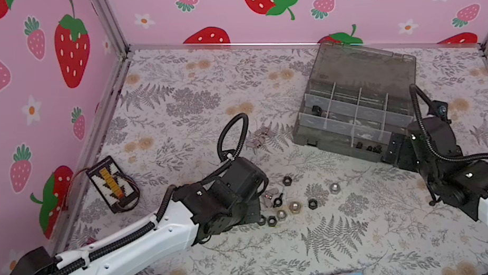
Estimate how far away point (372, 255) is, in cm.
84.0
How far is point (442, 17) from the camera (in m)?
1.186
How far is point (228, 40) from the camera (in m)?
1.267
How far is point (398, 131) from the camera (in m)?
0.777
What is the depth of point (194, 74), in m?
1.165
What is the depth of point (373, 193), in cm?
92.7
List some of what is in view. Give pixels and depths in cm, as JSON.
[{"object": "small black framed card", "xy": [110, 181], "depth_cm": 92.6}, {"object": "grey plastic compartment organizer box", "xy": [361, 88], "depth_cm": 114.9}]
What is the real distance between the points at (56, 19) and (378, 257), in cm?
94.3
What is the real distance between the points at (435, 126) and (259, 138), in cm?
50.2
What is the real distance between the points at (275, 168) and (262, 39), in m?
0.449
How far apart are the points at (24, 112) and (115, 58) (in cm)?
47.0
